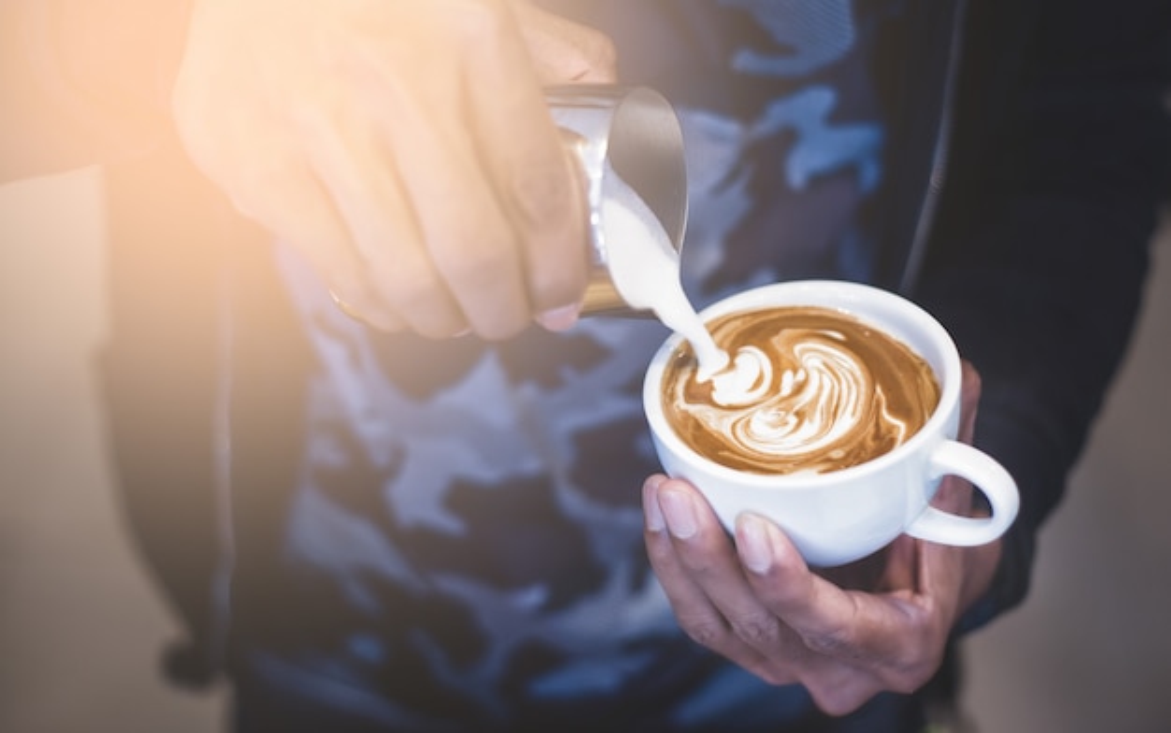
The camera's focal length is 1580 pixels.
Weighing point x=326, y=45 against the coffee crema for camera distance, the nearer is point x=326, y=45.
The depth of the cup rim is 52.1 cm.
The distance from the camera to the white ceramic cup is 44.8 cm.
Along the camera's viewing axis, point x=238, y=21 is 41.7 cm out.
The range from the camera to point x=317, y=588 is 61.7 cm.
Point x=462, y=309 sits 42.6 cm from the camera.
